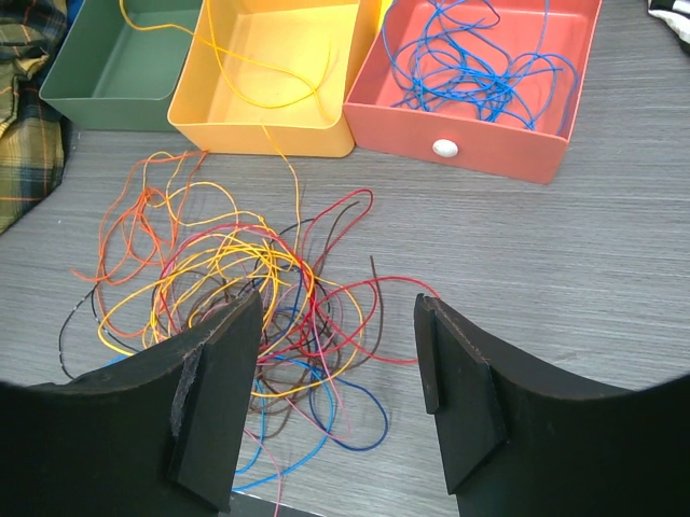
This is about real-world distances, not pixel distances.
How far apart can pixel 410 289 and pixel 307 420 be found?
138 millimetres

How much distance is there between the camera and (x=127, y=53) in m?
0.56

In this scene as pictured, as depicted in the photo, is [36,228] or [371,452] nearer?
[371,452]

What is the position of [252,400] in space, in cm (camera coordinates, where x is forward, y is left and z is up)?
(35.4, 7.9, -12.0)

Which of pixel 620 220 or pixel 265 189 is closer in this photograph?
pixel 620 220

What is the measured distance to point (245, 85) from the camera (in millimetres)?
480

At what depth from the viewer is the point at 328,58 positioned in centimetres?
46.1

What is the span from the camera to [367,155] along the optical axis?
417 millimetres

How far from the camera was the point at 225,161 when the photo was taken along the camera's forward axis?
0.45m

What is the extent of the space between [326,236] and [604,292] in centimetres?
23.6

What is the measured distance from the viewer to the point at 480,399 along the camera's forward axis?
0.279ft

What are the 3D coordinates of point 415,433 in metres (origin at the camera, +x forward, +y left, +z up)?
(0.322, -0.053, -0.135)

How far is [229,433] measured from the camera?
11.1 centimetres

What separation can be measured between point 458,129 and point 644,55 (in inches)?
8.20

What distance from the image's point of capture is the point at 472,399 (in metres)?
0.09

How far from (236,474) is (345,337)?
0.14 meters

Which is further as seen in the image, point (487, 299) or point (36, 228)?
point (36, 228)

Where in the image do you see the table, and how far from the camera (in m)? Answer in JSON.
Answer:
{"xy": [604, 260], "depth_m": 0.334}
